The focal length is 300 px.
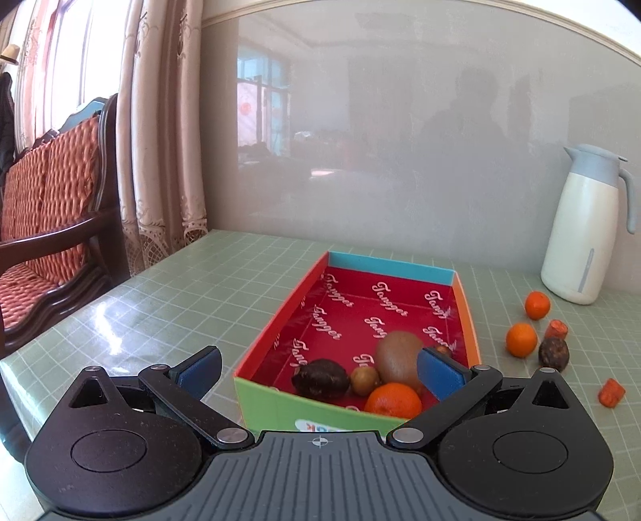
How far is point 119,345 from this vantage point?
27.3 centimetres

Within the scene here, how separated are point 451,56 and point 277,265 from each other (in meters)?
0.50

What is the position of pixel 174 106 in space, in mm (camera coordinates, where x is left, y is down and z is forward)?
(326, -381, 532)

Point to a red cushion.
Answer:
(48, 209)

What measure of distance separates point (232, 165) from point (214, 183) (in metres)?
0.07

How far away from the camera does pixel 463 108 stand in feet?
1.43

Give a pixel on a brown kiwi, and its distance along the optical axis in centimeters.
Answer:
(401, 355), 22.8 centimeters

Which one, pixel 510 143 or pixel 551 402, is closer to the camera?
pixel 551 402

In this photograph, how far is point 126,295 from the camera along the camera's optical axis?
14.39 inches

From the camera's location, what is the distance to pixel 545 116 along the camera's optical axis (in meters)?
0.38

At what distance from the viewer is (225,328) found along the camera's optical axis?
0.32 metres

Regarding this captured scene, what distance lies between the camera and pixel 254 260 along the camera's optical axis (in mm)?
493

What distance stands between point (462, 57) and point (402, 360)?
0.53 meters

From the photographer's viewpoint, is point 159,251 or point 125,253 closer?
point 159,251

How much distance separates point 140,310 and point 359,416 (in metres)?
0.32

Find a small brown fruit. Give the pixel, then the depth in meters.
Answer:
(363,381), 0.227 meters

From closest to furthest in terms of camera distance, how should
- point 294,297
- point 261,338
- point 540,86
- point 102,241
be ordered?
point 261,338, point 294,297, point 540,86, point 102,241

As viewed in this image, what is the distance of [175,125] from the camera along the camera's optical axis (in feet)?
1.82

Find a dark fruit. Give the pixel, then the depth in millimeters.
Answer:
[321, 379], 213 millimeters

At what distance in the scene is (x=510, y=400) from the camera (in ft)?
0.25

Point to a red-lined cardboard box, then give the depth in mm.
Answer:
(281,321), 257 mm

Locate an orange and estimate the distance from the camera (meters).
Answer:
(393,399), 0.190 meters

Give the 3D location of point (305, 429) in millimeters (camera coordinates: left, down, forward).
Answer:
(10, 100, 178)
